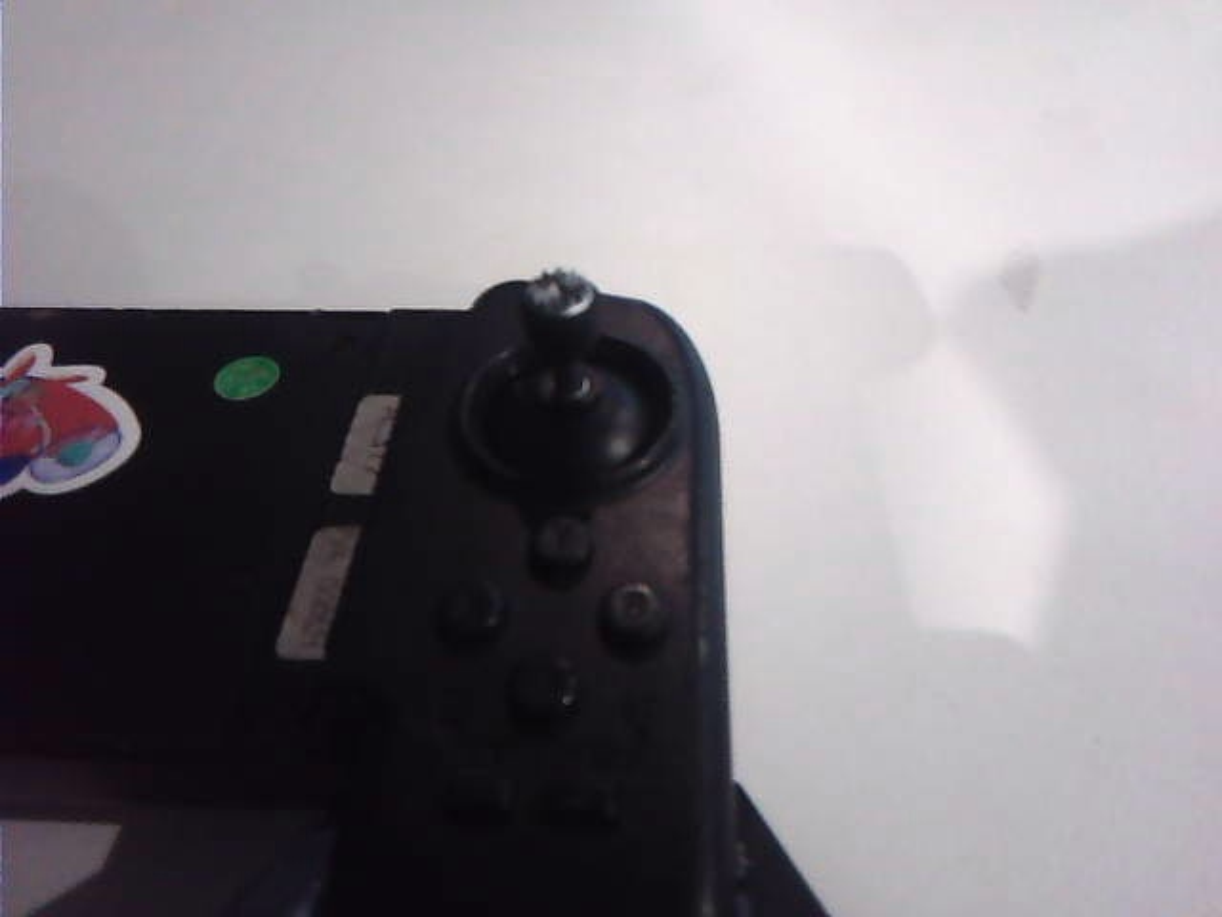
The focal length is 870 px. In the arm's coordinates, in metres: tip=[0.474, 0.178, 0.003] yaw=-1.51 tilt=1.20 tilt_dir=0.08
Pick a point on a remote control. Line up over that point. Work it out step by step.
Remote control: pixel (379, 568)
Going straight down, the gripper lands at: (540, 793)
Error right in the image ≈ -0.022 m
Error up in the image ≈ 0.024 m
Image right, in the arm's axes = (cos(yaw), sin(yaw)) = (cos(-1.51), sin(-1.51)) = (0.061, -0.998)
Image up, in the arm's axes = (-sin(yaw), cos(yaw)) = (0.998, 0.061)
Move = error right * image right + error up * image up = -0.022 * (0.061, -0.998) + 0.024 * (0.998, 0.061) = (0.023, 0.023) m
Goal = tip + move = (0.474, 0.178) + (0.023, 0.023) = (0.497, 0.201) m
Length of the move = sqrt(0.023^2 + 0.023^2) = 0.033 m
Lined up already (within 0.02 m)? 0.033 >= 0.02, so no
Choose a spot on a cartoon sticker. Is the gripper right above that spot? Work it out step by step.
Cartoon sticker: pixel (69, 430)
Going straight down, the gripper lands at: (540, 793)
Error right in the image ≈ -0.077 m
Error up in the image ≈ 0.053 m
Image right, in the arm's axes = (cos(yaw), sin(yaw)) = (cos(-1.51), sin(-1.51)) = (0.061, -0.998)
Image up, in the arm's axes = (-sin(yaw), cos(yaw)) = (0.998, 0.061)
Move = error right * image right + error up * image up = -0.077 * (0.061, -0.998) + 0.053 * (0.998, 0.061) = (0.048, 0.080) m
Goal = tip + move = (0.474, 0.178) + (0.048, 0.080) = (0.522, 0.258) m
Length of the move = sqrt(0.048^2 + 0.080^2) = 0.093 m
Lined up (within 0.02 m)? 0.093 >= 0.02, so no
